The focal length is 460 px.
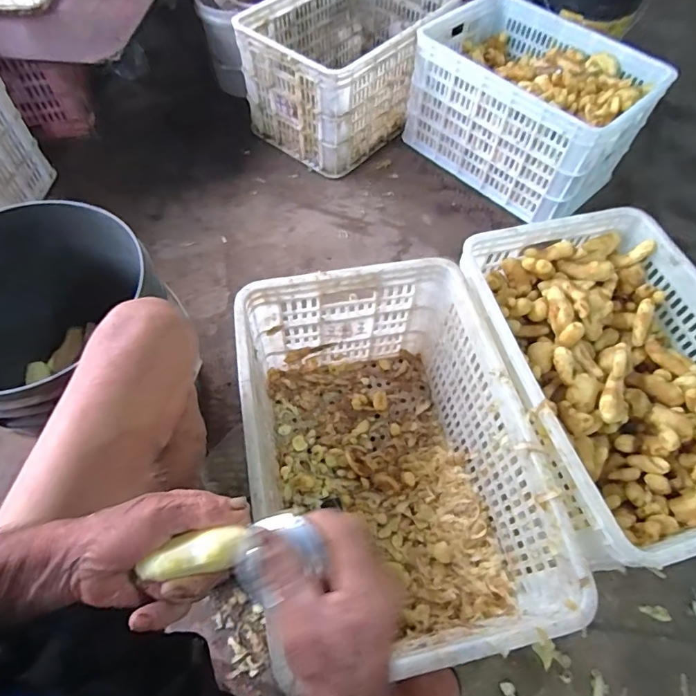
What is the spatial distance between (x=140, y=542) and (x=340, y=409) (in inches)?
23.55

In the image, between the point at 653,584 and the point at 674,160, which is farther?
the point at 674,160

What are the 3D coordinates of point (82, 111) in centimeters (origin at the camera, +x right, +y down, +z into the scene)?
(-76.1, -67.8, 131.8)

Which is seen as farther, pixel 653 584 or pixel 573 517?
pixel 653 584

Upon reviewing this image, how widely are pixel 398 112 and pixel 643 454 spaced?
1097mm

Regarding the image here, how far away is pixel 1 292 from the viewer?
2.174 feet

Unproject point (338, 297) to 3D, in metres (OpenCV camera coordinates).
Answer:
(-0.015, -0.084, 0.760)

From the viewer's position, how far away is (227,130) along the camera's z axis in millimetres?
1389

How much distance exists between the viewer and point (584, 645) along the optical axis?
73.6 centimetres

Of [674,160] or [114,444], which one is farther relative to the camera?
[674,160]

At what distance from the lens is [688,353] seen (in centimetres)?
78.4

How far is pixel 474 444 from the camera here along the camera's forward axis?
76.1cm

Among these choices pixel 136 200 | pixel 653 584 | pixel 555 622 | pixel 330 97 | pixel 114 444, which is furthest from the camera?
pixel 136 200

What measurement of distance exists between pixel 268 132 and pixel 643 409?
45.68 inches

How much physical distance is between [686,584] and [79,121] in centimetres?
178.5

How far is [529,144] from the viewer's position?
3.569ft

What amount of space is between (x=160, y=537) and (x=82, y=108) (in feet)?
4.716

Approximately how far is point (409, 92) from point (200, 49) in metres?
0.813

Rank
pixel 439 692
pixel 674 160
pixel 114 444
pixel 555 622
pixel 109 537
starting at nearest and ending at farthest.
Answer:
pixel 109 537
pixel 114 444
pixel 555 622
pixel 439 692
pixel 674 160

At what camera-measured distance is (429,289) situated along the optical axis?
0.792 meters

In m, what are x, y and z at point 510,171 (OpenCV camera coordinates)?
(0.411, -0.448, 1.169)

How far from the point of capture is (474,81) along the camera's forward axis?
1095 mm

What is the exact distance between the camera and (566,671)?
2.318ft
